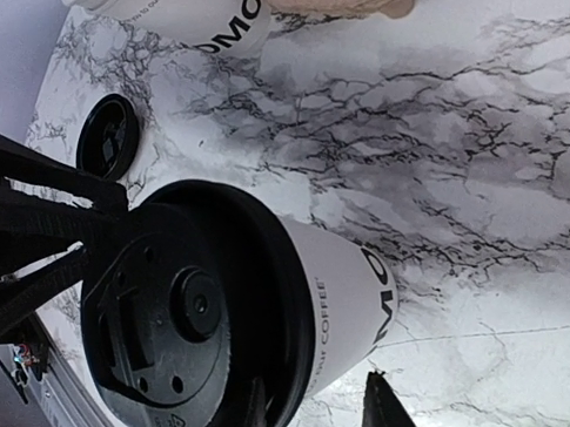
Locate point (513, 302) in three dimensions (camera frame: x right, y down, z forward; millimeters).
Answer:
(101, 41, 158)

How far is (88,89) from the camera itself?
425mm

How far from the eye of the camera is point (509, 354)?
0.156 metres

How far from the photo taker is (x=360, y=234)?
207 mm

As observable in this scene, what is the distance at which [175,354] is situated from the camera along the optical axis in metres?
0.102

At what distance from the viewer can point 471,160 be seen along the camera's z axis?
17.6cm

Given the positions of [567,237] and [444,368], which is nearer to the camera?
[567,237]

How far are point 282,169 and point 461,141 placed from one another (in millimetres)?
106

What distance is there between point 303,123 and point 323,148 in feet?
0.072

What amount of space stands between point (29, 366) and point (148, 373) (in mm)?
484

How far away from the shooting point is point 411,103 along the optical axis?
197mm

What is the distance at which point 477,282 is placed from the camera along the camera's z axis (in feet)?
0.555

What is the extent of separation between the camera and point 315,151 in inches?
9.00

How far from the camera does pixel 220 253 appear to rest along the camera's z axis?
100mm

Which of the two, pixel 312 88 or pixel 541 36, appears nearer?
pixel 541 36

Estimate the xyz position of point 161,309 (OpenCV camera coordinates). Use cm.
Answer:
(-3.4, 2.7, 10.7)

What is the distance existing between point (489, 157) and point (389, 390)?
130 mm

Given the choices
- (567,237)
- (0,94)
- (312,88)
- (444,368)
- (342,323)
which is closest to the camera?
(342,323)

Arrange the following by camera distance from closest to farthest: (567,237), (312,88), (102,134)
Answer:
1. (567,237)
2. (312,88)
3. (102,134)

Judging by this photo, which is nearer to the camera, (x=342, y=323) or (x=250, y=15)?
(x=342, y=323)

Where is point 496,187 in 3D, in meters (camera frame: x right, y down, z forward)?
(0.096, -0.011, 0.168)

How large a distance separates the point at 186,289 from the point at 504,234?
0.454ft

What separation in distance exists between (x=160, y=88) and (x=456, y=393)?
31.6 centimetres
